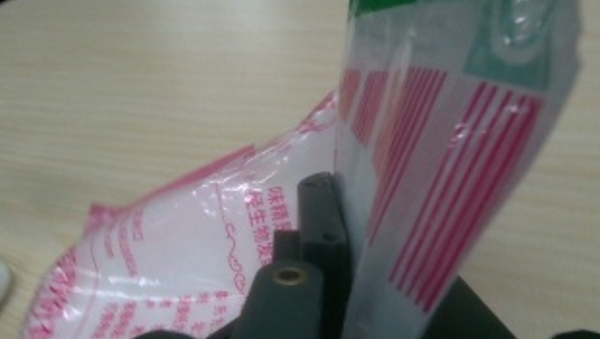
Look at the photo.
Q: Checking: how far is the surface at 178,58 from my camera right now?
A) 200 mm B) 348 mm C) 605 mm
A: B) 348 mm
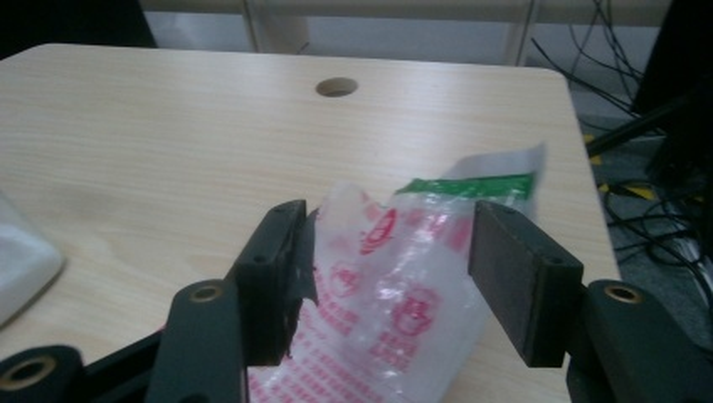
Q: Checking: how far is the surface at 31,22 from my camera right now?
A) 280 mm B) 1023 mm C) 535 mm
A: B) 1023 mm
